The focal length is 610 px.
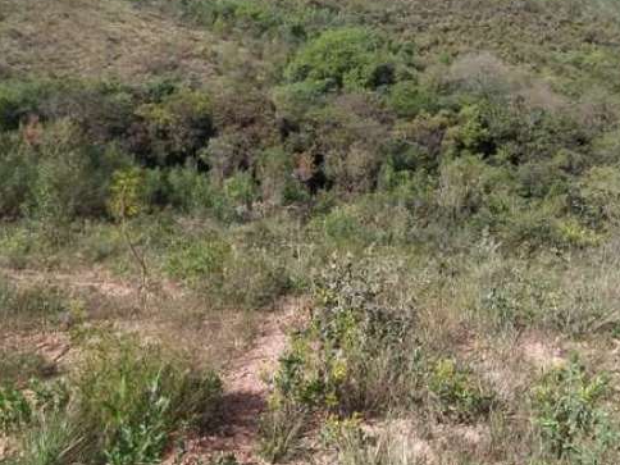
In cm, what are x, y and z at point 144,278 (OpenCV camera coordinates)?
(-122, 34, 451)

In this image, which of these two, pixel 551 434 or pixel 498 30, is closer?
pixel 551 434

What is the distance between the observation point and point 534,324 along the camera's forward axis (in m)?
3.41

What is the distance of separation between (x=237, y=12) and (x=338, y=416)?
31601mm

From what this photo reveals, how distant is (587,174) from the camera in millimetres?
14457

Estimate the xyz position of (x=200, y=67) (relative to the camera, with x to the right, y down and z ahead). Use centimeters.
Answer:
(-420, -635, 2314)

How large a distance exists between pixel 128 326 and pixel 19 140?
290 inches

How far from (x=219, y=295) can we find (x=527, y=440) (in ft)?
7.22

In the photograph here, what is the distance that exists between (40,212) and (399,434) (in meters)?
5.59

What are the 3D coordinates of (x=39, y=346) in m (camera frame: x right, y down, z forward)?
(-1.46, 0.61, 3.33)

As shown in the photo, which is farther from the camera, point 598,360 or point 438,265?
point 438,265

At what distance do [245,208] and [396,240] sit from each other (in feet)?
11.9

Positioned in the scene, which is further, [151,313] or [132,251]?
[132,251]

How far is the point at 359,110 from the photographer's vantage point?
721 inches

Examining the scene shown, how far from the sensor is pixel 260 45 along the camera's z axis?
28.4 metres

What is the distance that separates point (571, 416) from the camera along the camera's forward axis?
218 centimetres

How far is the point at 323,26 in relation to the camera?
109 feet

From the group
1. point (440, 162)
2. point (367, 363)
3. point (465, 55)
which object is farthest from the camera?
point (465, 55)

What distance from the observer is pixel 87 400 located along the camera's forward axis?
2.34 metres

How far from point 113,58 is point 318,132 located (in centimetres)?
1067

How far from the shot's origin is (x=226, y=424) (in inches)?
103

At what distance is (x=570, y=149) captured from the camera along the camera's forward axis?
18532 mm

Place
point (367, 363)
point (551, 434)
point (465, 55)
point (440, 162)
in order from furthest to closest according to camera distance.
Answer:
point (465, 55)
point (440, 162)
point (367, 363)
point (551, 434)
